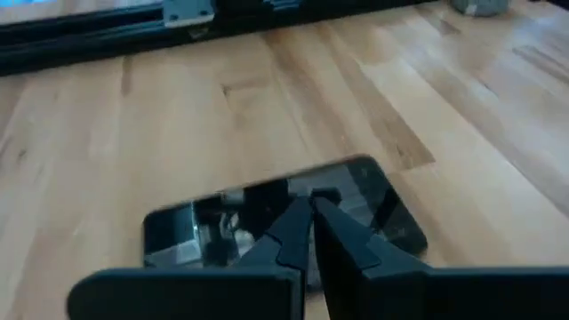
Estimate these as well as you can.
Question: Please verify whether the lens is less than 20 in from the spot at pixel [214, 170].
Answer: yes

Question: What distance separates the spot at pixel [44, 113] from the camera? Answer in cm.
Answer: Somewhere near 22.7 cm.

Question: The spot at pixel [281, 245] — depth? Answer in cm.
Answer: The spot at pixel [281, 245] sits about 6.7 cm away.

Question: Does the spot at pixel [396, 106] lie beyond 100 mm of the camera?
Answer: yes

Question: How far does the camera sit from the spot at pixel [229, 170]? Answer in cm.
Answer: Roughly 18.6 cm.

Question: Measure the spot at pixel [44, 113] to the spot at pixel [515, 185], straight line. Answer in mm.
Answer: 339 mm

